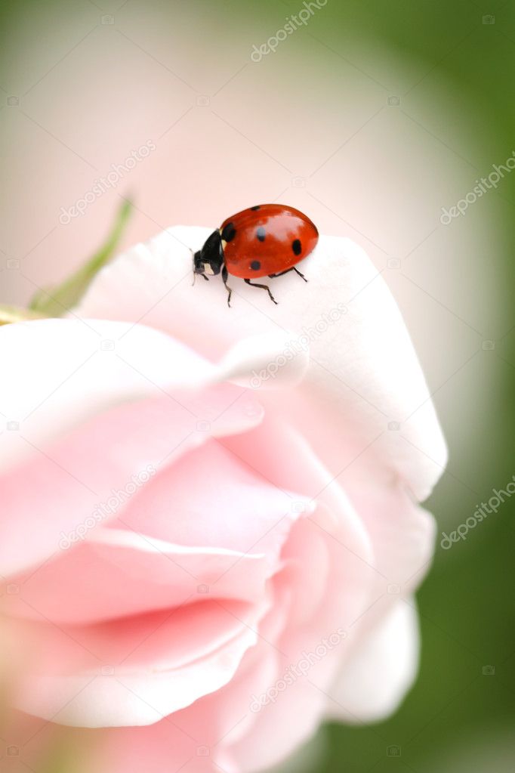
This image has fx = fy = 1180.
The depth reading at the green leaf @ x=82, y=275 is 7 centimeters.
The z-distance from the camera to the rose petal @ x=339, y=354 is 7 centimeters.
